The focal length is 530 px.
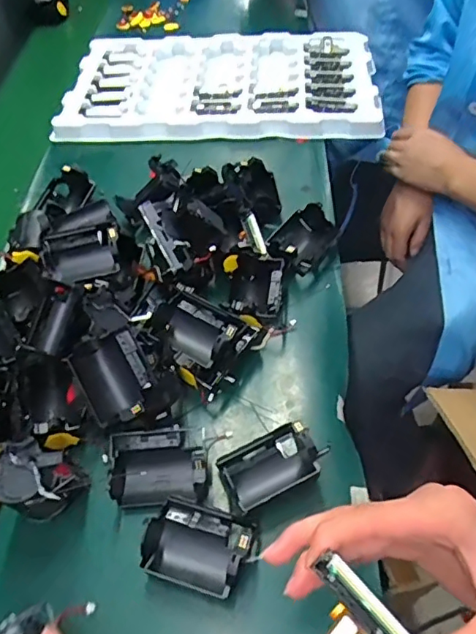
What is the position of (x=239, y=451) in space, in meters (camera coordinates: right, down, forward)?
(0.001, 0.107, 0.425)

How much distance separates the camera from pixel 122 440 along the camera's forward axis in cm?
41.0

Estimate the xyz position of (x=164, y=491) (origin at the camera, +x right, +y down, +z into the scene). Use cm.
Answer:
(-5.6, 13.2, 40.6)

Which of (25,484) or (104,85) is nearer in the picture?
(25,484)

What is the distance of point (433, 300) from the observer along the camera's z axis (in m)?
0.68

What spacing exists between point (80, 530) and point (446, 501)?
0.26 metres

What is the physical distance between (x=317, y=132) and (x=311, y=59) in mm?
195

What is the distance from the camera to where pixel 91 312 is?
1.439ft

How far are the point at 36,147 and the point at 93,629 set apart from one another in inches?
23.33

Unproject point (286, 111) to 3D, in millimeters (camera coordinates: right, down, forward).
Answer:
(65, -274, 705)

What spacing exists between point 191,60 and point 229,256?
17.29 inches

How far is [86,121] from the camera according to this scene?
0.70 meters

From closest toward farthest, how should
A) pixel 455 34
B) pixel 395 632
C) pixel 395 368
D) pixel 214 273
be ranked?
pixel 395 632 < pixel 214 273 < pixel 395 368 < pixel 455 34

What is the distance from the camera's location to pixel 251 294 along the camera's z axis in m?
0.52

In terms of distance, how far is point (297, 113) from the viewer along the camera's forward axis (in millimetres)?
696

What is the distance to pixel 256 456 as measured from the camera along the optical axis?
16.53 inches

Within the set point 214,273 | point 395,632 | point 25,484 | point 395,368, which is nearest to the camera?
point 395,632

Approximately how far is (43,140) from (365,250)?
1.800 feet

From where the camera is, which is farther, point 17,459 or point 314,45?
point 314,45

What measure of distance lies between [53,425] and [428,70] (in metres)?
0.76

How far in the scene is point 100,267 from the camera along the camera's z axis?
1.683 feet

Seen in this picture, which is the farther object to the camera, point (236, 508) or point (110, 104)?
point (110, 104)

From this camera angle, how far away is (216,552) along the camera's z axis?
1.232 feet
